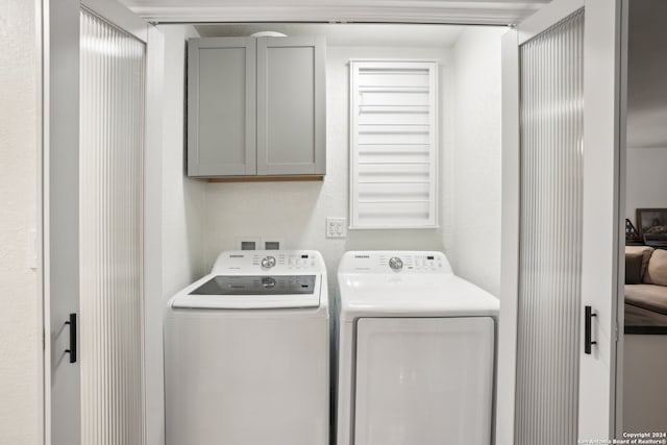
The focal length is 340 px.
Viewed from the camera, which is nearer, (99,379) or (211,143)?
(99,379)

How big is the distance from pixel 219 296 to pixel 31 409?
0.73 m

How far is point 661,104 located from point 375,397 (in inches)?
56.2

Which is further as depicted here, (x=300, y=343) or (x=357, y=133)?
(x=357, y=133)

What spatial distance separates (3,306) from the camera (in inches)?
46.3

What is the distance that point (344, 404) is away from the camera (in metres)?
1.57

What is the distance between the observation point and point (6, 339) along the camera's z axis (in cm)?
118

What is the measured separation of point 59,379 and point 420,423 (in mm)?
1368

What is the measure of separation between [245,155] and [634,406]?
1.97m

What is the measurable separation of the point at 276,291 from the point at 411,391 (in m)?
0.78

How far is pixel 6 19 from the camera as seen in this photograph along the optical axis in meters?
1.18

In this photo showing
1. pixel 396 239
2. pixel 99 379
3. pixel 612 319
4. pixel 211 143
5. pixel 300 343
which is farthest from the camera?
pixel 396 239

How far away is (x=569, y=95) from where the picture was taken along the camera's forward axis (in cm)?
109

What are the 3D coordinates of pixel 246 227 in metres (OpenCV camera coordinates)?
(-0.60, 0.04, 2.39)

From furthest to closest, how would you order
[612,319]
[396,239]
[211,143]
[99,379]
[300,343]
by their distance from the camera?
[396,239], [211,143], [300,343], [99,379], [612,319]

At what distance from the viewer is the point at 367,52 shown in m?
2.39

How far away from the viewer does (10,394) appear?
118cm

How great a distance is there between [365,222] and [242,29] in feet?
4.90

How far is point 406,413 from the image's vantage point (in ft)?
5.07

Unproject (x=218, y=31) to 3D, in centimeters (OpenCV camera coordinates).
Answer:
(-75, -124, 224)

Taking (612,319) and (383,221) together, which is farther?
(383,221)

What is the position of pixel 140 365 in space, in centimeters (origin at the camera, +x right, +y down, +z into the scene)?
(-74, 55, 132)

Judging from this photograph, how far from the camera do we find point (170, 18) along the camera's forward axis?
126cm
